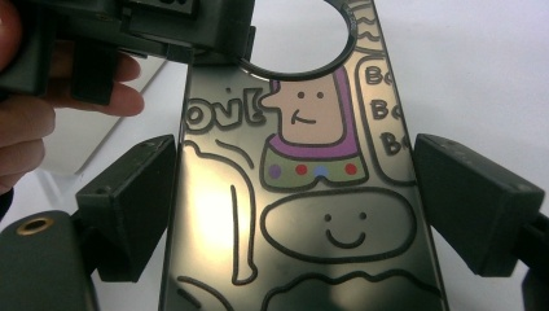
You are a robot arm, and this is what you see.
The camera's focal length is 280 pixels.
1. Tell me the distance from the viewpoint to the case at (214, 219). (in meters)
0.076 meters
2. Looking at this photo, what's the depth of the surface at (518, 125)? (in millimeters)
138 millimeters
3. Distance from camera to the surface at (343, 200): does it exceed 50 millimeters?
Yes
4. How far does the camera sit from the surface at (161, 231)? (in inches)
3.2 inches
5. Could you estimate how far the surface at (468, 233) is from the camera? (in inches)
2.8 inches
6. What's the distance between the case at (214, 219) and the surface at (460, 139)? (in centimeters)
13.7 centimeters
